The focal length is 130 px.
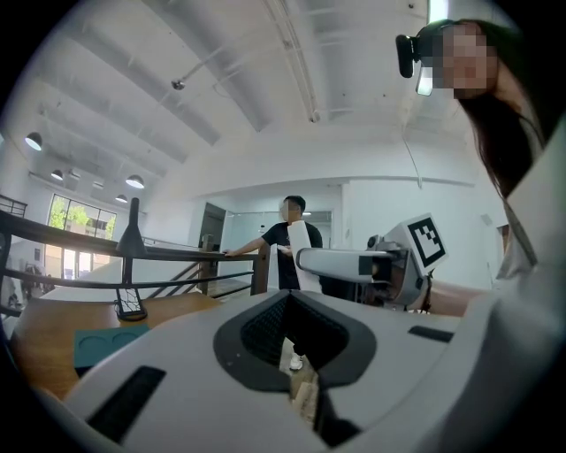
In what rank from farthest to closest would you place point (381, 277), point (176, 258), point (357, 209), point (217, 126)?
point (217, 126) > point (357, 209) > point (176, 258) > point (381, 277)

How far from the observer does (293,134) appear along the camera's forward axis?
6.998ft

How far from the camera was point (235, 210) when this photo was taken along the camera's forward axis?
14.076 feet

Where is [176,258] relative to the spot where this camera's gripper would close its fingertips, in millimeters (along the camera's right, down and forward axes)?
(-742, 158, 636)

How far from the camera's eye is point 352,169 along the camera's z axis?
1663 mm

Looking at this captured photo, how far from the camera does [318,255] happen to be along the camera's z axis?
0.433ft

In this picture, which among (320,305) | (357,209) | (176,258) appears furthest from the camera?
(357,209)

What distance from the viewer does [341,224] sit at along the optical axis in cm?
326.2

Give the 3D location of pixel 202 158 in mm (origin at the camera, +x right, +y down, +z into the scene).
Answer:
(-2141, -1798, 2941)

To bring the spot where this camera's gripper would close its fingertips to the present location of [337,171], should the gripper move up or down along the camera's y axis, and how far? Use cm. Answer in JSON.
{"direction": "up", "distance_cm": 85.1}

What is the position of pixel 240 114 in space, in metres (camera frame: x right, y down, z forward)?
(-0.913, -2.301, 2.161)

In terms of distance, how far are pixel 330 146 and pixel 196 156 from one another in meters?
3.492

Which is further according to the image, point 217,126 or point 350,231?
point 217,126

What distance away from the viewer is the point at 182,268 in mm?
2027

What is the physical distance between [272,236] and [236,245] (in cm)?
323.8

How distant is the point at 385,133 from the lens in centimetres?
159.2

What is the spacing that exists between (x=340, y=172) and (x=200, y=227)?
3.480 meters

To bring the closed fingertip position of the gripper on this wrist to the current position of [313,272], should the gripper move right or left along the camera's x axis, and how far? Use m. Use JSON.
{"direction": "right", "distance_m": 0.021}

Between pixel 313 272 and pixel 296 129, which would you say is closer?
pixel 313 272

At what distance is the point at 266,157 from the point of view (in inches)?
86.62

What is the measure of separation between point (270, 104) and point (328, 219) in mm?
3072

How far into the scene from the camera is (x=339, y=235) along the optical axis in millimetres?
3289

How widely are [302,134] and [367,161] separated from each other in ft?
4.007

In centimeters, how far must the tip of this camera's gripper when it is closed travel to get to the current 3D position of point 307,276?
3.7

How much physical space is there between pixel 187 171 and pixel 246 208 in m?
2.092

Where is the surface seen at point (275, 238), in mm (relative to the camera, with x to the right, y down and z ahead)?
(-93, 105, 1279)

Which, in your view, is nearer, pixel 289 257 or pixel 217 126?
pixel 289 257
